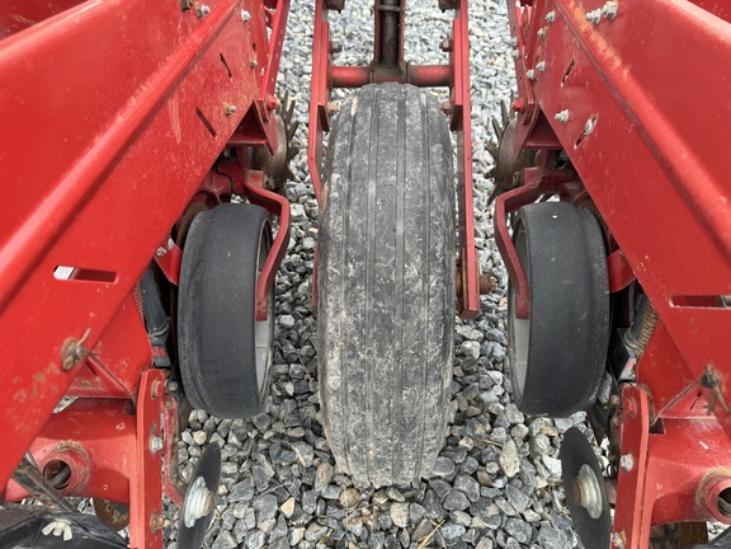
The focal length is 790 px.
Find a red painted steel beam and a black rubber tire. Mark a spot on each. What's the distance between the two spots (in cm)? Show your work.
Red painted steel beam: at (411, 76), depth ~ 170.2 cm
Black rubber tire: at (386, 286), depth ~ 110.5 cm
Difference across the image ~ 44.8 cm
Depth difference = 170.2 - 110.5 = 59.7 cm
Total distance = sqrt(difference across the image**2 + depth difference**2) = sqrt(44.8**2 + 59.7**2) = 74.6 cm
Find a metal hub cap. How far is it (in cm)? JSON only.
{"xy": [586, 491], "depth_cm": 110.9}
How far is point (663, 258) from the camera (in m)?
0.88
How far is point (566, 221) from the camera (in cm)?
120.7
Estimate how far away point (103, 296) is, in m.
0.87
